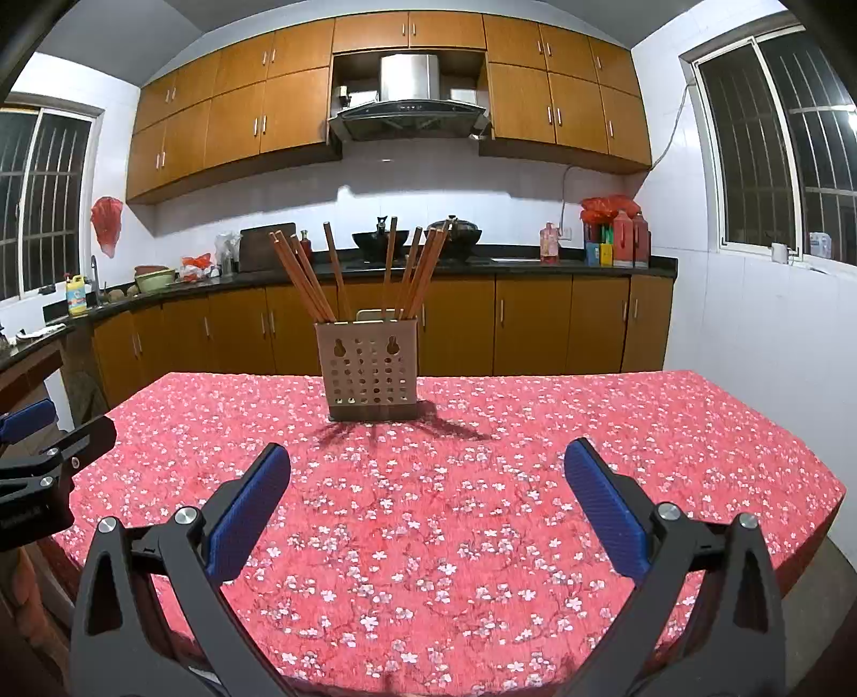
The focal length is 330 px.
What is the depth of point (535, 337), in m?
1.628
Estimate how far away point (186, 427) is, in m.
0.396
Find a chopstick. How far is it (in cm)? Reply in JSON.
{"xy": [322, 303], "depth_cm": 38.7}
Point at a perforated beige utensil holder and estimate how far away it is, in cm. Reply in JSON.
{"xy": [367, 359], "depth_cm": 42.2}
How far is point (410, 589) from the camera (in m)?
0.198
